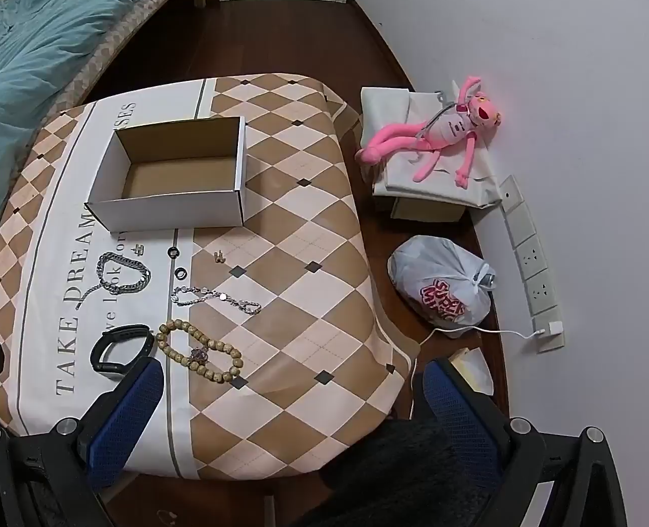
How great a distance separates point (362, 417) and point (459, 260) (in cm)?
54.4

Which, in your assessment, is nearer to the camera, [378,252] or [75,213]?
[75,213]

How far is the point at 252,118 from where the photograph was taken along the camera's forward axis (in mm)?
433

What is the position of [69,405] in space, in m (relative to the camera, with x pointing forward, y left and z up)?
(0.231, 0.282, -0.160)

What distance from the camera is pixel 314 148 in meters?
0.421

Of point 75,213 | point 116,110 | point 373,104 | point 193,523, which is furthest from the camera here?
point 373,104

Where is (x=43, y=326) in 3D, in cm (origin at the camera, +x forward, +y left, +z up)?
(25.8, 34.3, -7.7)

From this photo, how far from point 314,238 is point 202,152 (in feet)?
0.646

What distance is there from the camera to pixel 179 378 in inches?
10.83

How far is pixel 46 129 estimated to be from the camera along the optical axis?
1.243 ft

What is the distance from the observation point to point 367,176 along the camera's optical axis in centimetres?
82.1

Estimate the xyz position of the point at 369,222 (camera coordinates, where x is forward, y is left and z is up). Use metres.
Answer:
(0.905, -0.133, 0.120)

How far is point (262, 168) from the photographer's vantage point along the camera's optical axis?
1.294ft

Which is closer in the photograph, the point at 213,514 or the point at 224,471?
the point at 224,471

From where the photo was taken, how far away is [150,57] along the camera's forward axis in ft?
3.852

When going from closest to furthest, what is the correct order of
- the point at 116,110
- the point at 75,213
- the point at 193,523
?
the point at 75,213
the point at 116,110
the point at 193,523

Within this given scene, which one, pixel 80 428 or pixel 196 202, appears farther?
pixel 196 202

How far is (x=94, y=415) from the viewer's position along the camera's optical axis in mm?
61

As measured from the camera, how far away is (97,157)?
1.207 feet

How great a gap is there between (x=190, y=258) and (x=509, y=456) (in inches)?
13.47

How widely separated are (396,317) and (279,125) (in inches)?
22.33

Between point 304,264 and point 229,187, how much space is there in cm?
13.9

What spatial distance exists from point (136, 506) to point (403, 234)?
1.064 metres
